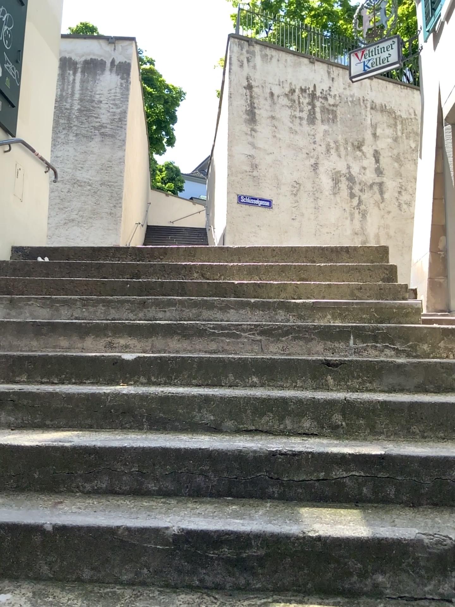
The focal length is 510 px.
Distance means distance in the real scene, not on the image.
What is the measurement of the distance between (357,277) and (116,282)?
1.64 metres

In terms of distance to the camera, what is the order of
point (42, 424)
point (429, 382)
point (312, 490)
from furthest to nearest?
point (429, 382) > point (42, 424) > point (312, 490)

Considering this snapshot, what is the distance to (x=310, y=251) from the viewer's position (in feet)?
12.7

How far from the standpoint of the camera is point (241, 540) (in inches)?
55.2

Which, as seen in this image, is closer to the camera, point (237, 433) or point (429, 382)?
point (237, 433)

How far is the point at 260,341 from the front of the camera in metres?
2.63

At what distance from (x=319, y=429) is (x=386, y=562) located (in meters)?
0.61

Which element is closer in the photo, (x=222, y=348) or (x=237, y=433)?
(x=237, y=433)

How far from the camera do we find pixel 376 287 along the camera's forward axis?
3.30m

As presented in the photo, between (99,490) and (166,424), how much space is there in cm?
37

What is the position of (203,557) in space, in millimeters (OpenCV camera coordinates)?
(-68, 706, 1398)

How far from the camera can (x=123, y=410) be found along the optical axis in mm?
2074

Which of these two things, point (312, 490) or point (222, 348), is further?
point (222, 348)

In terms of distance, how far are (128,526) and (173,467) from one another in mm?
334

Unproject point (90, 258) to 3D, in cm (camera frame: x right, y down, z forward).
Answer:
(-107, -33, 391)

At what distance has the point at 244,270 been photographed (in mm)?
3592

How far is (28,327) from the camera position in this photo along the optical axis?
2834 millimetres

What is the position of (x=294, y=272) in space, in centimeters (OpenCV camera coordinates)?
(46, -20, 352)

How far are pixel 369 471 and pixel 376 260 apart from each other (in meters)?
2.21

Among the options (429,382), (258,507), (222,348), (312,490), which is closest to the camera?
(258,507)

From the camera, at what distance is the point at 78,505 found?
1.59 metres

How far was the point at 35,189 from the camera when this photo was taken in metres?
4.31

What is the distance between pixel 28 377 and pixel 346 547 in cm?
159
